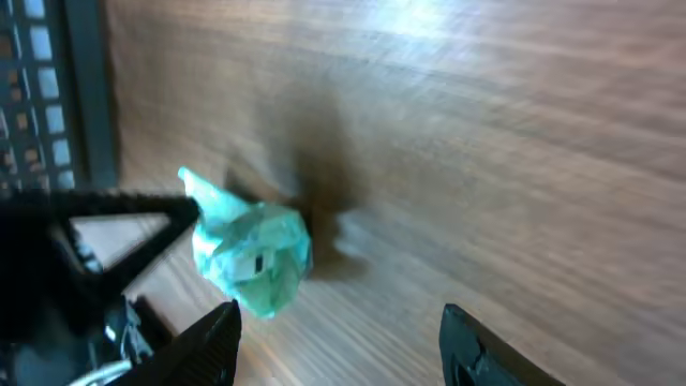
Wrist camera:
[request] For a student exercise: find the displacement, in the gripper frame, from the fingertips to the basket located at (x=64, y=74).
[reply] Left: 0.276 metres; up: 0.035 metres; forward: 0.286 metres
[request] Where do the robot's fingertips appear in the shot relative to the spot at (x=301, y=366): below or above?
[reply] Above
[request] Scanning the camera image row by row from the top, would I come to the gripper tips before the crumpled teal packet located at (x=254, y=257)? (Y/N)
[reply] N
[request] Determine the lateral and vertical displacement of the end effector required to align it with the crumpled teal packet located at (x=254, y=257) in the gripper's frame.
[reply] Left: 0.048 metres; down: 0.042 metres
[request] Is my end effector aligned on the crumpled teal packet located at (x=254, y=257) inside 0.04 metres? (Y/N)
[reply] N
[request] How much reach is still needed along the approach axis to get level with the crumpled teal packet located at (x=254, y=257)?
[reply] ~0.088 metres
